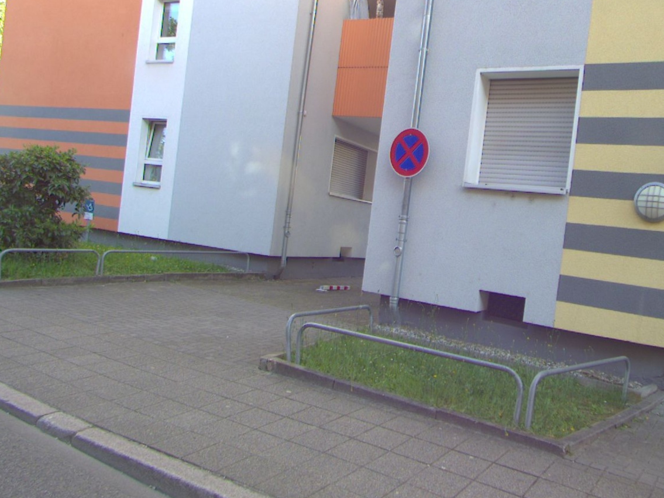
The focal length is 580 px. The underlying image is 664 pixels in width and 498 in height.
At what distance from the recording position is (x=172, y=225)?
13.7m

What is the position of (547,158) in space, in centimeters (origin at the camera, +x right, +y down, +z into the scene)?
(251, -102, 643)

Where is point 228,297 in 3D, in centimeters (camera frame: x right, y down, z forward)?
(-162, 75, 963)

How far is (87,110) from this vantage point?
1539 cm

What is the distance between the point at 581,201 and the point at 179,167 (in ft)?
32.4

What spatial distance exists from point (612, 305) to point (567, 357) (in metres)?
0.79

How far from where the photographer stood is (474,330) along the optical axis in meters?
6.79

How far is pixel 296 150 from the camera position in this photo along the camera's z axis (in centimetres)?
1224

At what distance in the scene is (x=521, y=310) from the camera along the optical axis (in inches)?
261

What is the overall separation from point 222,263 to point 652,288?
929 centimetres

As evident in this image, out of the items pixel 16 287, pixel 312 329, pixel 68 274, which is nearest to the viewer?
pixel 312 329

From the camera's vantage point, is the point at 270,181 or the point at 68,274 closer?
the point at 68,274

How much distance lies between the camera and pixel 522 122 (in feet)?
21.9

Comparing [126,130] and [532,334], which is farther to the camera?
[126,130]

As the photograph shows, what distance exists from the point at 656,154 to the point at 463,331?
9.54 feet

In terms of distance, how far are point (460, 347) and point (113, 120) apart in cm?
1142

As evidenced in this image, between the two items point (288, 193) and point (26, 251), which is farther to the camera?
point (288, 193)

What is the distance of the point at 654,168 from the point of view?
547cm

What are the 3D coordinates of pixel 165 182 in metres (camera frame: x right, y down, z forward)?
(-3.72, -1.45, 13.83)

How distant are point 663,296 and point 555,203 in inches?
57.4

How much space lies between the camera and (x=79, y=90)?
15535mm

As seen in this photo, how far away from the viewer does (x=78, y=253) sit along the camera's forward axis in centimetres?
1111

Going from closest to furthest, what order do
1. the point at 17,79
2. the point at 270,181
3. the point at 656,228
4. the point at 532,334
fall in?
the point at 656,228 < the point at 532,334 < the point at 270,181 < the point at 17,79
